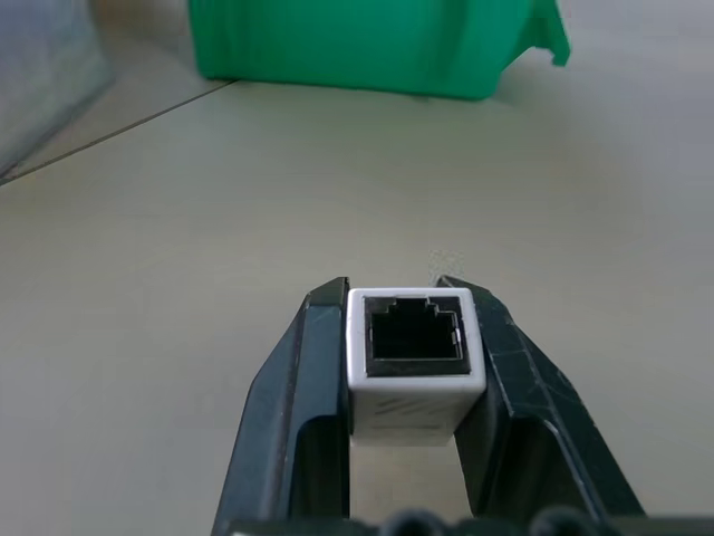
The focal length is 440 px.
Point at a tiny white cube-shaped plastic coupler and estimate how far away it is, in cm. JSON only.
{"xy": [415, 351], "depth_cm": 7.6}
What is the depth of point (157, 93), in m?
0.186
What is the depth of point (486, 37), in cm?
18.3
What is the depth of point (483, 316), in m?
0.074
